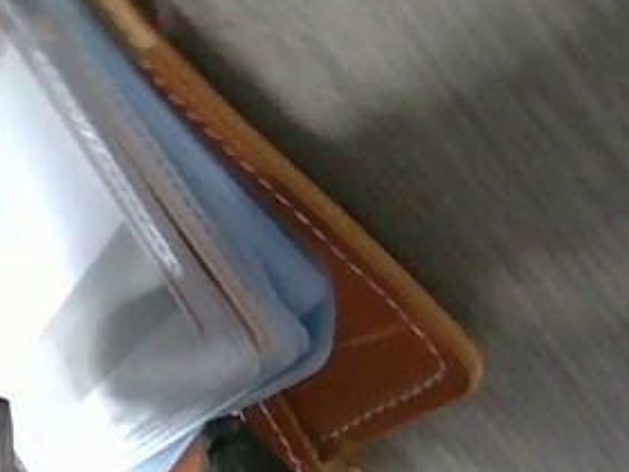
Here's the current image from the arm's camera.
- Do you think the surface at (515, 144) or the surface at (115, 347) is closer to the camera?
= surface at (515, 144)
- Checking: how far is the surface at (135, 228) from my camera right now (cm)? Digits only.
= 12.4
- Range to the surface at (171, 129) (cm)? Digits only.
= 12.2
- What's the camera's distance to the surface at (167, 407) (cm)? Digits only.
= 13.5
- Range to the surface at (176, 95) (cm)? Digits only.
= 12.3
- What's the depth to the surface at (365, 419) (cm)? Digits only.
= 13.6
